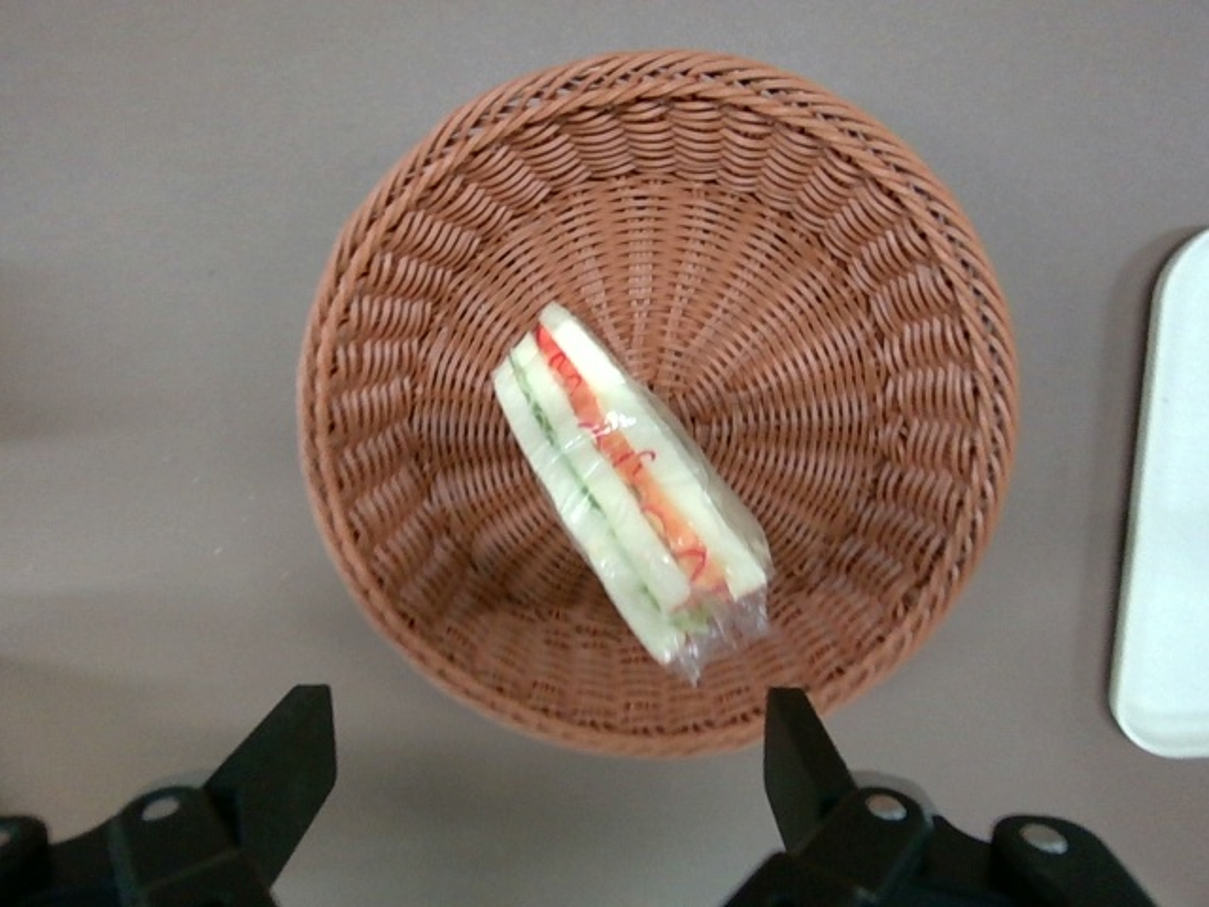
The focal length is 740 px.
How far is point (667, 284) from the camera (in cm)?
32.2
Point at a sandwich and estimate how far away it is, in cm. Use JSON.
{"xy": [628, 488], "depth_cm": 26.3}
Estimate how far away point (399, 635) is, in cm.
32.9
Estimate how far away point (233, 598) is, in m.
0.384
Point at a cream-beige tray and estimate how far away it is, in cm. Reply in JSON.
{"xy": [1162, 569], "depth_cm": 36.2}
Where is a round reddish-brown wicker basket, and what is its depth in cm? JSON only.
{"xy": [851, 284], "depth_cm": 32.1}
